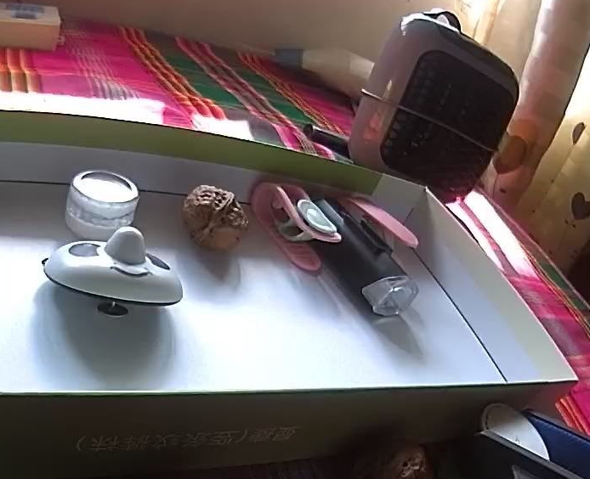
Which sits further from the lens, the spot at pixel <254, 112> or the spot at pixel <210, 273>?
Answer: The spot at pixel <254, 112>
Which sits further from the lens, the spot at pixel <525, 462> or the spot at pixel <167, 68>?
Answer: The spot at pixel <167, 68>
Which sits further from the lens, the spot at pixel <395, 436> or the spot at pixel <513, 263>?
Answer: The spot at pixel <513, 263>
